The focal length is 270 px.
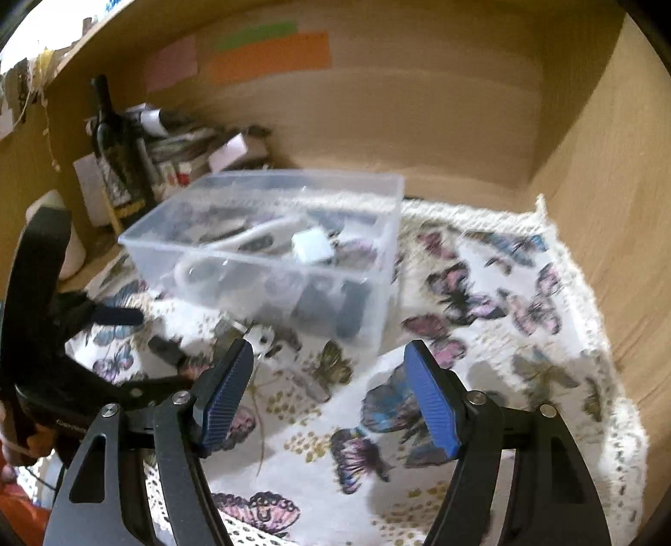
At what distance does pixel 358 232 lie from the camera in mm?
313

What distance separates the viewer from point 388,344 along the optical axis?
0.193 metres

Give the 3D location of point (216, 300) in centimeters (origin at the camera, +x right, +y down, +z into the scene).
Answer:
(-10.2, 2.3, 21.1)

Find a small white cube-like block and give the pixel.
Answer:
(313, 247)

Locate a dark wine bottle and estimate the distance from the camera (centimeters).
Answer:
(115,157), 25.7 centimeters

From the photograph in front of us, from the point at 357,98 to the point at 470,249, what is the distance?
0.261 m

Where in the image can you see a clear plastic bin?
[364, 268]

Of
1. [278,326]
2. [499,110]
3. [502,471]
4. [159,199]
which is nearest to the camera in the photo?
[502,471]

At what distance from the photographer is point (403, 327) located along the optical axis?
203 mm

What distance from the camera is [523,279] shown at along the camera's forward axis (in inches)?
9.30

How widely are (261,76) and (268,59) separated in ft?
0.104

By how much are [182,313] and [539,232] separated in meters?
0.425

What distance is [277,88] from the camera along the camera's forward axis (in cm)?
33.4

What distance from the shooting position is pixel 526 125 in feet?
0.882

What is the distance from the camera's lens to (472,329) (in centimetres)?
19.6

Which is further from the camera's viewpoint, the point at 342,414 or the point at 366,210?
the point at 366,210

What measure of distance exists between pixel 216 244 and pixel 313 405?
0.171 m

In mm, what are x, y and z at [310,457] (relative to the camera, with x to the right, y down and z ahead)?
(-14, 109, 130)

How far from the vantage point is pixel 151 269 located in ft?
0.702

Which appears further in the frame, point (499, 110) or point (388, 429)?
point (499, 110)
